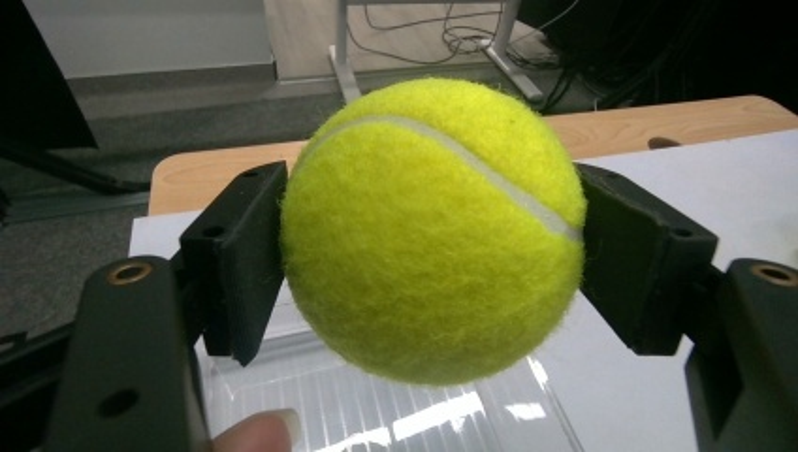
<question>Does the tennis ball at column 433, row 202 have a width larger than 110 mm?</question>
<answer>No</answer>
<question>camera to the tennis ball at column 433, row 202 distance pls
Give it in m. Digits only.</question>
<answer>0.077</answer>
